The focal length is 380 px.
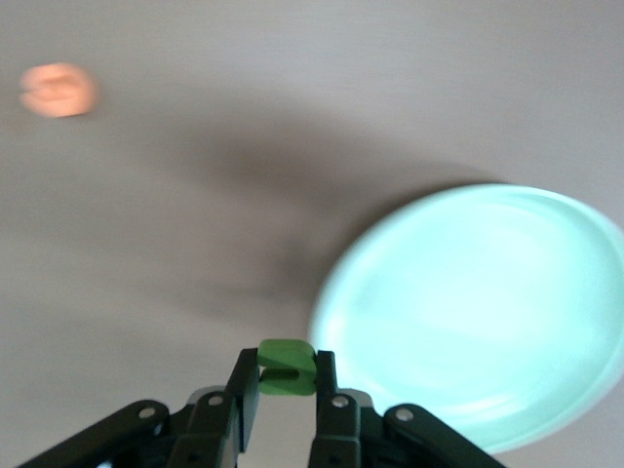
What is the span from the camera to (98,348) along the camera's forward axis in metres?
0.262

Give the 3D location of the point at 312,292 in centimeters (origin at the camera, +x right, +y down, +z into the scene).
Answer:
(-0.1, 3.8, 24.8)

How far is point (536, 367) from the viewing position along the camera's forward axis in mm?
264

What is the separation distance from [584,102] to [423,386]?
0.206m

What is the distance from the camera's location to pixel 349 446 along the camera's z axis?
0.091 meters

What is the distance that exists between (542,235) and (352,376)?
0.152m

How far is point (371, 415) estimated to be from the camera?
0.118m

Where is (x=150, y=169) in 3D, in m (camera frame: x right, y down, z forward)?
(-0.095, -0.039, 0.218)

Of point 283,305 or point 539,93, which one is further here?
point 283,305

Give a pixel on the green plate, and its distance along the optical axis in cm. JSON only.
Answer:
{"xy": [487, 312], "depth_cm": 25.1}

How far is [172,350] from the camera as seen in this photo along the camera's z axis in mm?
263

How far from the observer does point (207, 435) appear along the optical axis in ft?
0.319

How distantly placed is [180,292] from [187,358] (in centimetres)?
5.3

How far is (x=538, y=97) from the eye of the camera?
20.7cm

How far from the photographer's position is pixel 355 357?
25.4 cm

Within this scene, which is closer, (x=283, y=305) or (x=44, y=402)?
(x=283, y=305)

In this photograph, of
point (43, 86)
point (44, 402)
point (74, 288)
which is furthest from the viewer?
point (44, 402)
